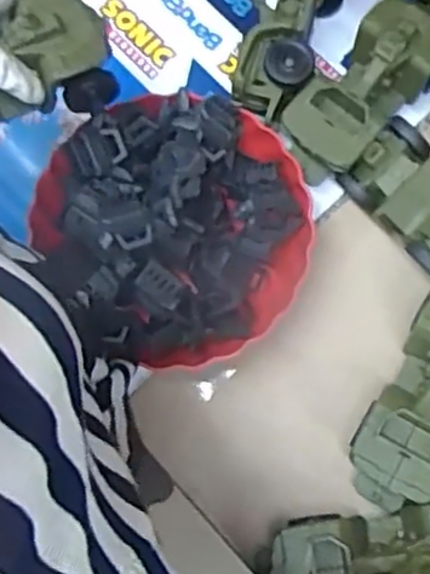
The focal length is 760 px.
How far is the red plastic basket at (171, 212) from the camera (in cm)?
66.5
